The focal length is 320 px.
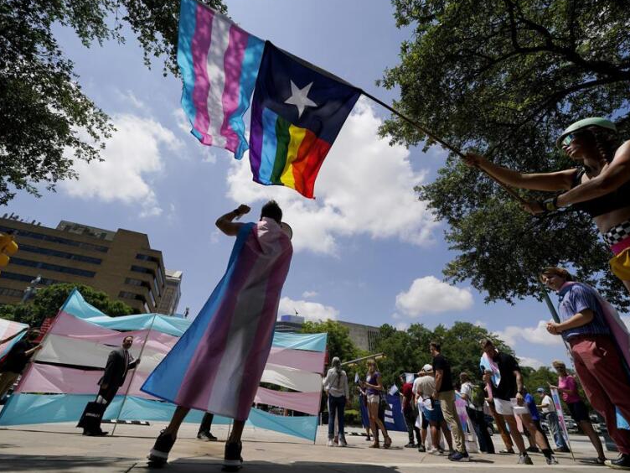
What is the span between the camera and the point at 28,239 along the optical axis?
63.3 metres

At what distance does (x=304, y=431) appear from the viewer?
26.8ft

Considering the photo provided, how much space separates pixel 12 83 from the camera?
28.9ft

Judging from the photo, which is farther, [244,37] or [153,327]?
[153,327]

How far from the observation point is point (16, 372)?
6.82 metres

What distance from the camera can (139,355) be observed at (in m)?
7.16

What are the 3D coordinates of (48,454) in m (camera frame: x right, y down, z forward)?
(-1.98, 1.61, 2.36)

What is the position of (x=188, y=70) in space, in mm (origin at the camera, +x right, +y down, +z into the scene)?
(-1726, -2244, 4317)

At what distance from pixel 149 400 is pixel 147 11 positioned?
1004cm

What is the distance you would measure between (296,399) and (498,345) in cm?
5336

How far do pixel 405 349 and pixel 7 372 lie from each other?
153 feet

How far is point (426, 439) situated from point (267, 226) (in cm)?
1038

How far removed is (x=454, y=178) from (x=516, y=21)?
553cm

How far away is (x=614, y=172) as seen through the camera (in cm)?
205

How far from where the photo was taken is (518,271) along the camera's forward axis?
42.4ft

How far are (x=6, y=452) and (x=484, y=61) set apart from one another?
39.7 ft

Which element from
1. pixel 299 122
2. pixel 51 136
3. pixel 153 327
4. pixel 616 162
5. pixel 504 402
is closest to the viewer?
pixel 616 162

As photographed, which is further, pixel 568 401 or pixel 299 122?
pixel 568 401

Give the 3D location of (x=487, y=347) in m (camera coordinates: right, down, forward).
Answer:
(3.37, 2.16, 6.40)

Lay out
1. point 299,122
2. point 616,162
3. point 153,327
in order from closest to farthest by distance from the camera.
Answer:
1. point 616,162
2. point 299,122
3. point 153,327

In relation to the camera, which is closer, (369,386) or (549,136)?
(369,386)

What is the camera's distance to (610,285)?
40.2 ft

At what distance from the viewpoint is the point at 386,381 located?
146ft
